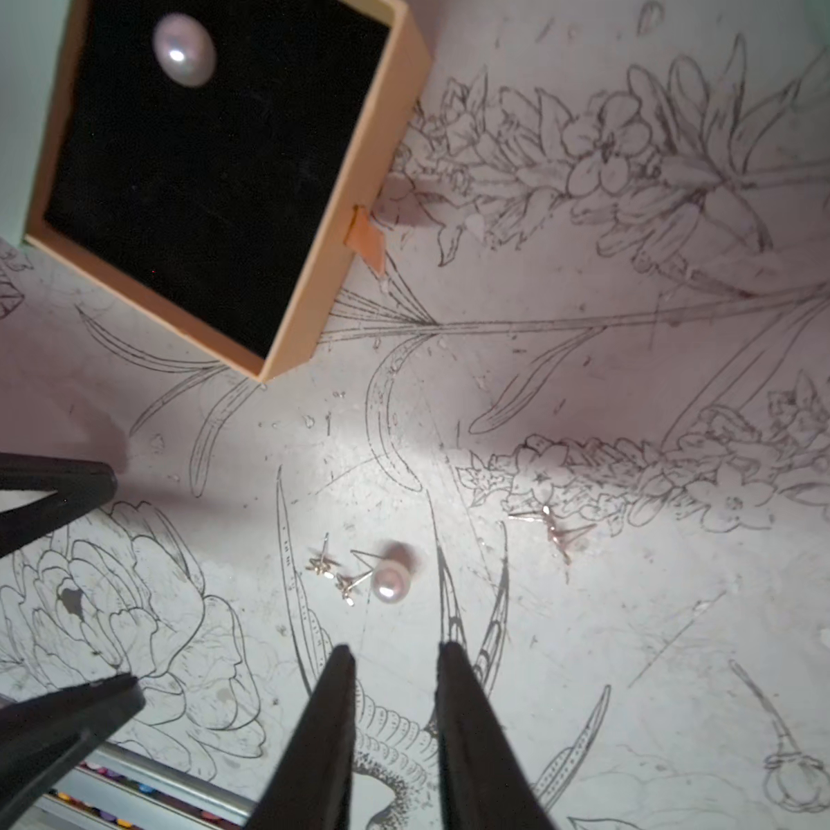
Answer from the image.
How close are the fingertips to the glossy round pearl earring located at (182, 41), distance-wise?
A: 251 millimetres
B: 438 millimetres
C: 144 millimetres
C
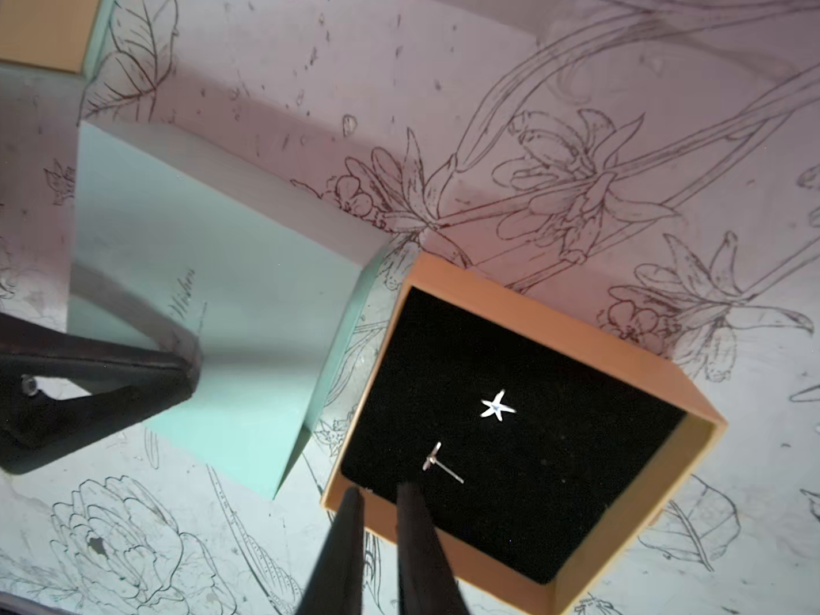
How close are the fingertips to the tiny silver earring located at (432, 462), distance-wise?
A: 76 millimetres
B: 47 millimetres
B
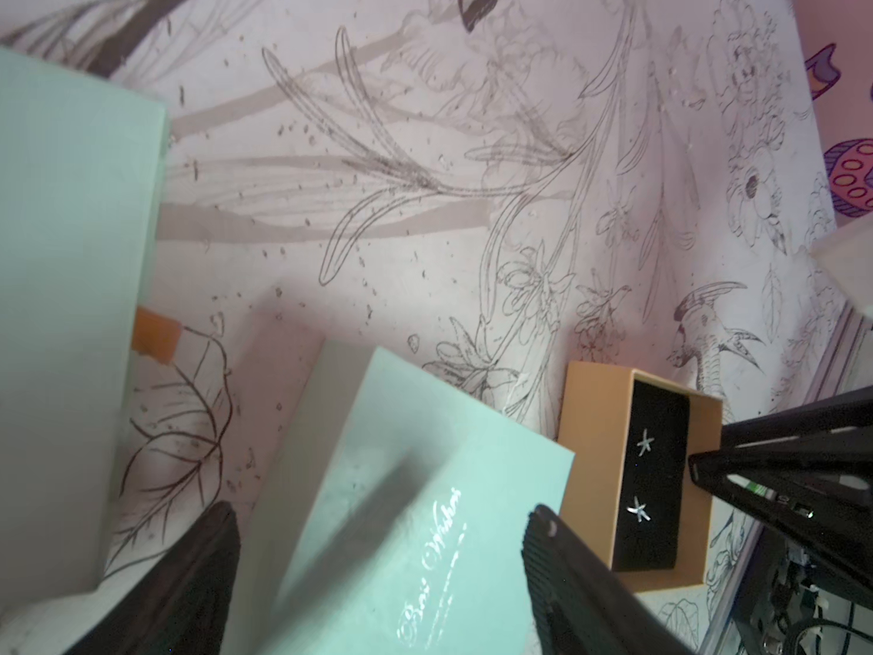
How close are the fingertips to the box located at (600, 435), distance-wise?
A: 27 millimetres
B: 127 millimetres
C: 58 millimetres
B
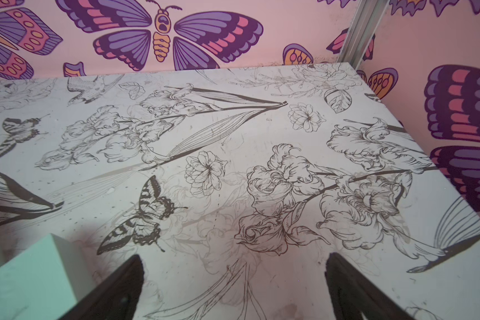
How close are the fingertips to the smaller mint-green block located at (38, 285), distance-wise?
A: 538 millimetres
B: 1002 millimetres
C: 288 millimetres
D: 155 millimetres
D
